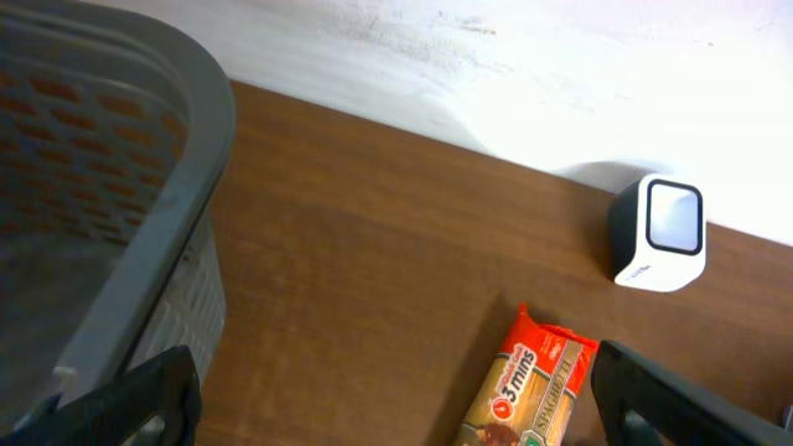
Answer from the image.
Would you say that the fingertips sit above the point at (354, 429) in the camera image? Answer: Yes.
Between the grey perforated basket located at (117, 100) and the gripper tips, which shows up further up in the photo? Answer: In the photo, the grey perforated basket located at (117, 100) appears further up.
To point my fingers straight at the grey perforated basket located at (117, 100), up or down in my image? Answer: Shift up.
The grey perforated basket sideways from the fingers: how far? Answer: About 6.3 in to the left.
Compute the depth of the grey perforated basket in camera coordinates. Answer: The camera is 8.9 in from the grey perforated basket.
